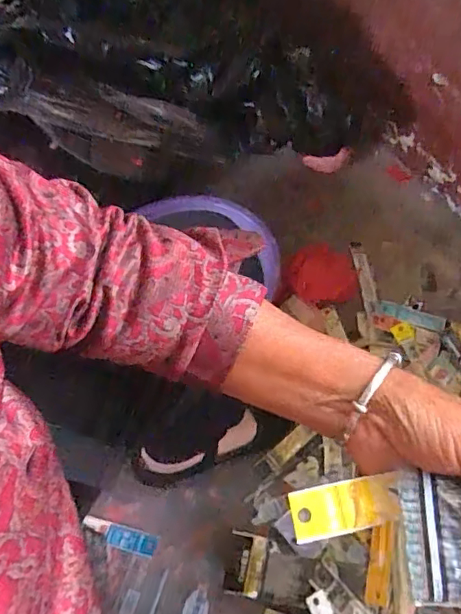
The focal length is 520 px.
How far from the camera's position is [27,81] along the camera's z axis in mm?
740

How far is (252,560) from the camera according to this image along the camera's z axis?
655 mm

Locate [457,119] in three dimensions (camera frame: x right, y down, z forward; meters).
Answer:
(0.400, -0.332, 0.862)

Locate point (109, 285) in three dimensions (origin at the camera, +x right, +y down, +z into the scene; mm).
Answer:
(-69, -13, 304)

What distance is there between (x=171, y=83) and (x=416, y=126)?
468 millimetres

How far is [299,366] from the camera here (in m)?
0.301

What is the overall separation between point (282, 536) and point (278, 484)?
64mm

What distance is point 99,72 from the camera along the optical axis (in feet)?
2.440

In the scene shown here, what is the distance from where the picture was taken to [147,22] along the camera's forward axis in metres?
0.706

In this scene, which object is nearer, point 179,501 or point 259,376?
point 259,376

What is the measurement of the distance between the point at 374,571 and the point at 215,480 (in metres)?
0.228

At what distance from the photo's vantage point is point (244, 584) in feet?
2.107

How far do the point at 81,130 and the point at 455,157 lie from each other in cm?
64.5

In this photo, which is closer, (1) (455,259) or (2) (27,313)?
(2) (27,313)

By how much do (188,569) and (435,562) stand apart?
0.496m

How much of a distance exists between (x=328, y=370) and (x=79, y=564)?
168mm

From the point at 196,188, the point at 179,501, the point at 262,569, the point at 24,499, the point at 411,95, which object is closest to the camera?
the point at 24,499

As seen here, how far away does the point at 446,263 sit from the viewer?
917mm

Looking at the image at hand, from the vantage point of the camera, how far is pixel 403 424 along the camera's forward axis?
27.3 cm

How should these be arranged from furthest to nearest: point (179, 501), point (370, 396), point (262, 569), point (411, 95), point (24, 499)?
point (411, 95) > point (179, 501) > point (262, 569) > point (370, 396) > point (24, 499)

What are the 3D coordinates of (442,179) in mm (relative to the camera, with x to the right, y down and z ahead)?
(398, -240, 926)

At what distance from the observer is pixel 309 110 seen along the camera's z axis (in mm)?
808

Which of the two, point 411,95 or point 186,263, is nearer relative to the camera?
point 186,263
